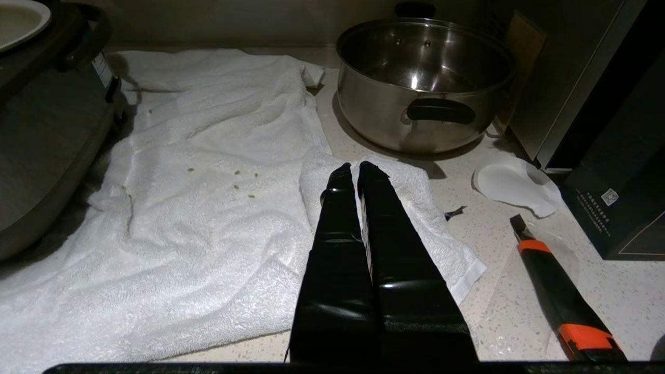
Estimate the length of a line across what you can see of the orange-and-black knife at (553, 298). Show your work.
True size ≈ 3.6 cm
Edges: (541, 306), (574, 285)
Size in pixels = √((574 - 541)² + (306 - 285)²) = 39 px
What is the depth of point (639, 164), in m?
0.337
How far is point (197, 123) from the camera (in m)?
0.496
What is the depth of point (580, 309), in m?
0.303
